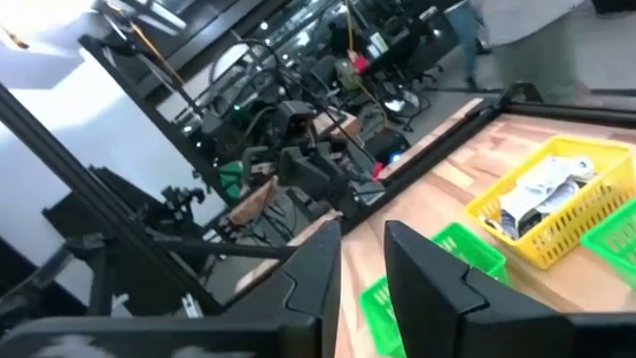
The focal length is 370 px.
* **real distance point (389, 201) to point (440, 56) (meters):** 4.42
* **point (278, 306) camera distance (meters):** 0.06
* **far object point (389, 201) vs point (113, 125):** point (113, 125)
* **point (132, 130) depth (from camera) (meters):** 3.31
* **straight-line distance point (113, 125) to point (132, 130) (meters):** 0.17
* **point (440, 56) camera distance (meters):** 4.65
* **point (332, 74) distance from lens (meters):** 4.50
